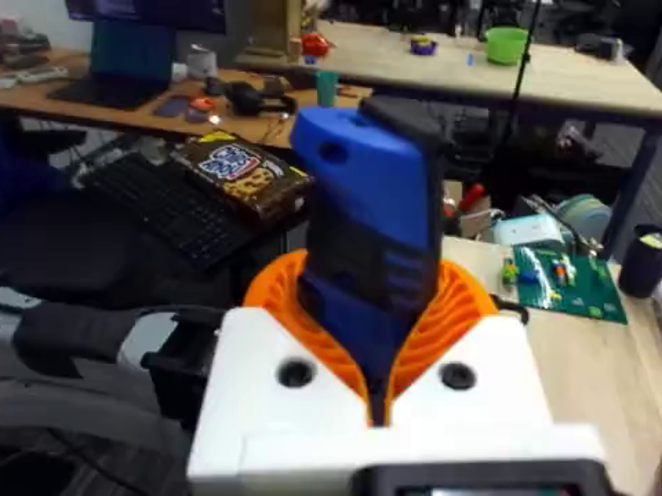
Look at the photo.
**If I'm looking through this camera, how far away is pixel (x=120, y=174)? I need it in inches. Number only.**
41.7

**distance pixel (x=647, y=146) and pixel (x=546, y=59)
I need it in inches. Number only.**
28.2

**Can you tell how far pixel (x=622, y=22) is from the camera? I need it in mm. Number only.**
4433

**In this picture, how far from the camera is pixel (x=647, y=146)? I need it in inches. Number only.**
78.4

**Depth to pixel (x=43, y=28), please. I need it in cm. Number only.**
214.1

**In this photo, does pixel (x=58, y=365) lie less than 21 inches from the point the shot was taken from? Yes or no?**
yes

